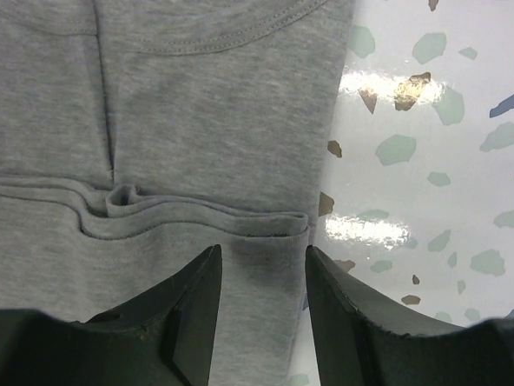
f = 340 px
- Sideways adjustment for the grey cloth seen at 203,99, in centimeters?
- 2.8 cm left
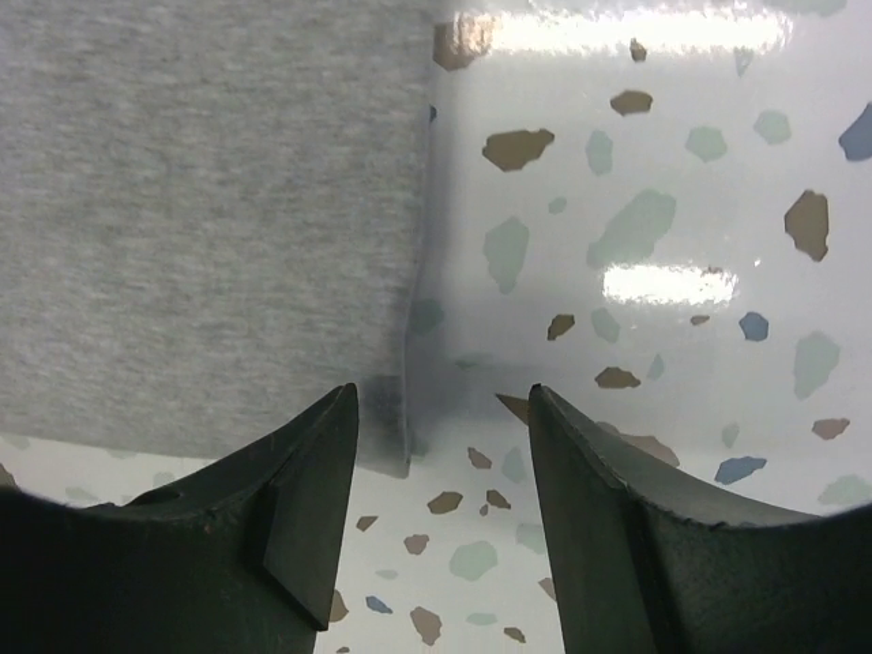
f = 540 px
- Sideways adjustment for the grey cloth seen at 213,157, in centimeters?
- 6.4 cm left
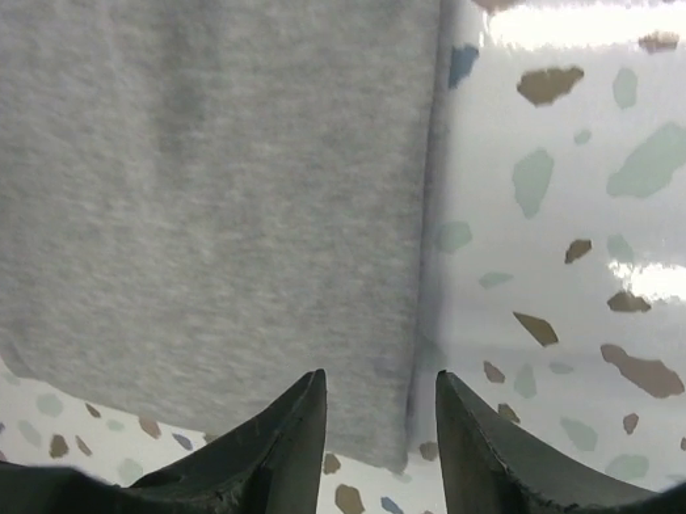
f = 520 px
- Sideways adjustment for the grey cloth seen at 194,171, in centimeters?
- 7.1 cm left
